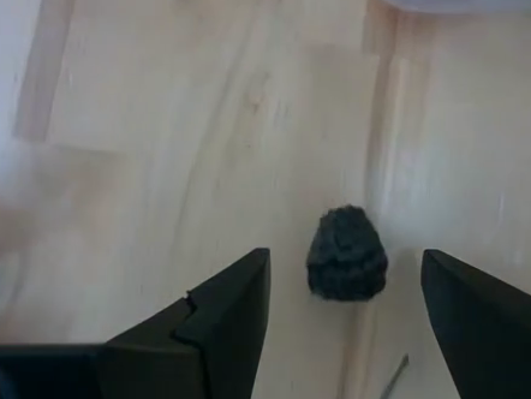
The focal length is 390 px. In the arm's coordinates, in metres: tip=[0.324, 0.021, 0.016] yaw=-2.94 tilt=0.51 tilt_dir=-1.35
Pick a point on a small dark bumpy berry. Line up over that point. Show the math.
Small dark bumpy berry: pixel (347, 254)
Going straight down, the gripper lands at: (347, 266)
Gap right in the image ≈ 0.000 m
Gap up in the image ≈ 0.004 m
Image right, in the arm's axes = (cos(yaw), sin(yaw)) = (cos(-2.94), sin(-2.94)) = (-0.980, -0.200)
Image up, in the arm's axes = (-sin(yaw), cos(yaw)) = (0.200, -0.980)
Move = gap right × image right + gap up × image up = 0.000 × (-0.980, -0.200) + 0.004 × (0.200, -0.980) = (0.001, -0.004) m
Goal = tip + move = (0.324, 0.021) + (0.001, -0.004) = (0.325, 0.017) m
Length of the move = √(0.001² + (-0.004)²) = 0.004 m
Already lined up (within 0.02 m)? 0.004 < 0.02, so yes
